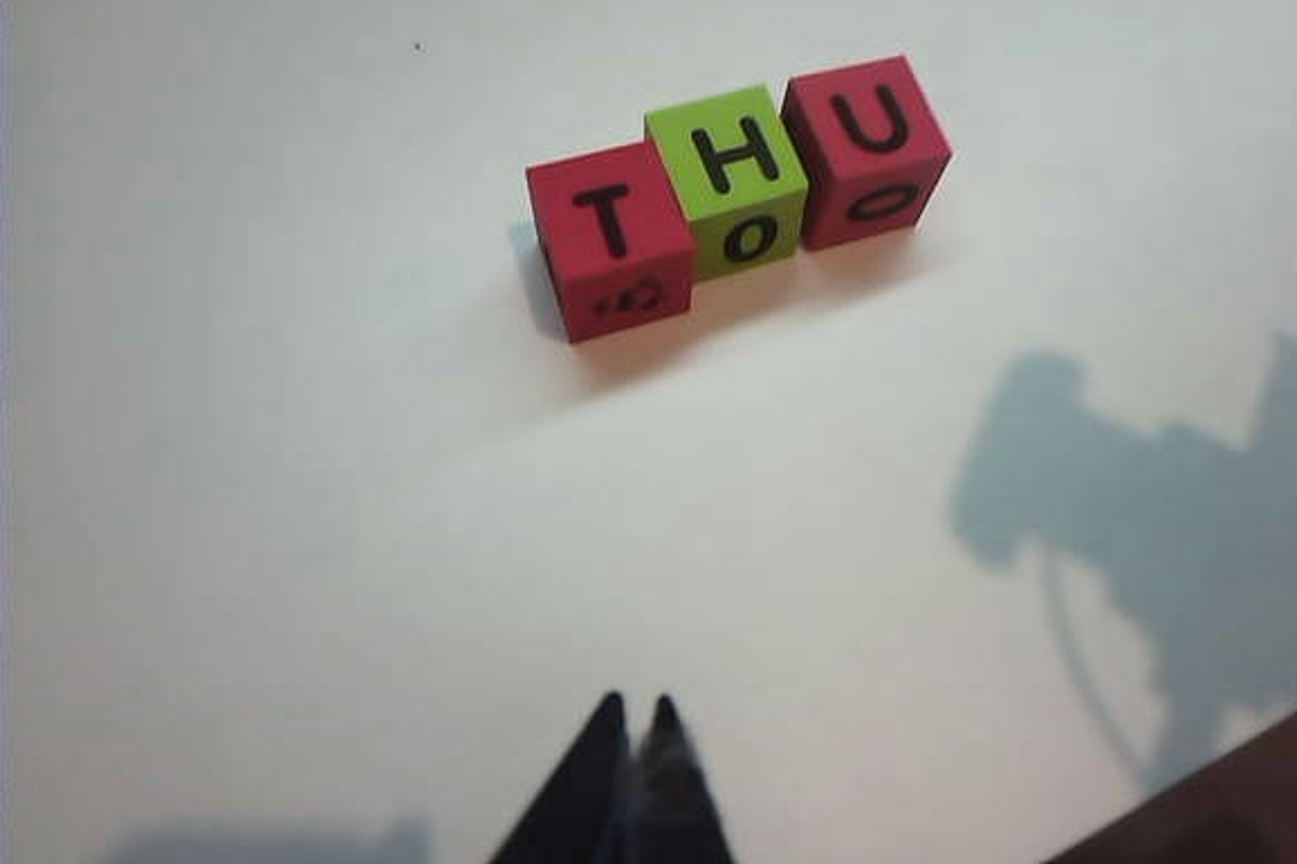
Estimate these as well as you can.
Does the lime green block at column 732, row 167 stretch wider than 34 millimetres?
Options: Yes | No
Yes
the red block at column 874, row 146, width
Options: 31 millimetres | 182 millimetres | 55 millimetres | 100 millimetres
55 millimetres
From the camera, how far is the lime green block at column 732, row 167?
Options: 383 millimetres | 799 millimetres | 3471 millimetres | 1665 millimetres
383 millimetres
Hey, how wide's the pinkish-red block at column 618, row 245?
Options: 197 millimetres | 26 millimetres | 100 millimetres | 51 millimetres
51 millimetres
